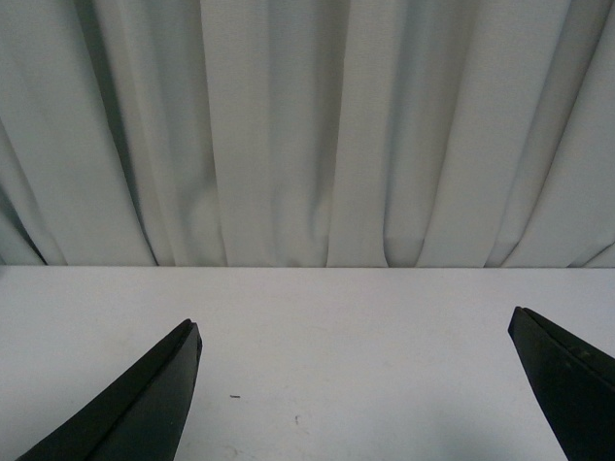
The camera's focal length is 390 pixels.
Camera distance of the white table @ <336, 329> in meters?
0.457
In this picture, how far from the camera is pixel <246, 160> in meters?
0.438
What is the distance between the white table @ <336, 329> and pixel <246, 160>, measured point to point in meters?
0.223
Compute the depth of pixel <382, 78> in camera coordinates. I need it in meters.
0.370
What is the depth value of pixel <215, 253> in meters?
0.549
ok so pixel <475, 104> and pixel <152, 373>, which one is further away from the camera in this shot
pixel <475, 104>
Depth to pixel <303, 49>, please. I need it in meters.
0.380
